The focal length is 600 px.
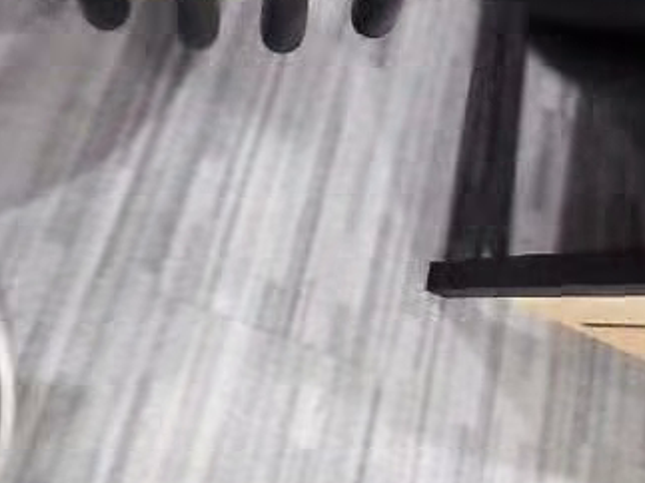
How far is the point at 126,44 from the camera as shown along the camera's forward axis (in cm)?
53.0

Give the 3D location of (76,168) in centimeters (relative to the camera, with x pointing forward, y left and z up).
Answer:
(49.3, 20.9, 6.2)

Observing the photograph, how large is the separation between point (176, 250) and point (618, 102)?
49.4 centimetres

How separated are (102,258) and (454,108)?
447 millimetres

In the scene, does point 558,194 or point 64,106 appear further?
point 558,194

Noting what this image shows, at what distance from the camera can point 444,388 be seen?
0.674m

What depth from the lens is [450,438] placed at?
67.1 cm

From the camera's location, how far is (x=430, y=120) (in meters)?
0.708

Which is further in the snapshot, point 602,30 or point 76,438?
point 76,438

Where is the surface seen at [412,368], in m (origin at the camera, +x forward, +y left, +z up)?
(0.654, -0.090, -0.128)

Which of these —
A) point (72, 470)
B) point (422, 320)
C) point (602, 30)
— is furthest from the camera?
point (422, 320)

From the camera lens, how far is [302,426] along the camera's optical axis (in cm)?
58.2

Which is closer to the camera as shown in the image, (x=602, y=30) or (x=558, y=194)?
(x=602, y=30)

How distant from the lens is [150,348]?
1.682 feet

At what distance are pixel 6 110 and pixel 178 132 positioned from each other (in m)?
0.148

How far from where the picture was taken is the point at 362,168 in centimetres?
65.1

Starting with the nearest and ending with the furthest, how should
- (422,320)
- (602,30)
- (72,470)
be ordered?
(602,30) → (72,470) → (422,320)

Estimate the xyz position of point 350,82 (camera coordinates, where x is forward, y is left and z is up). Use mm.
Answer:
(657, -30, 176)

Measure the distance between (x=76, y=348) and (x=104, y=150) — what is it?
16.7 cm

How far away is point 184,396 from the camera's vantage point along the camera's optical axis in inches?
20.63

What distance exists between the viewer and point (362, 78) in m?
0.666

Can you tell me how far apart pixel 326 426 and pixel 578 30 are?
56.5cm

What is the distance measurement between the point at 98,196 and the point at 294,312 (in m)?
0.214
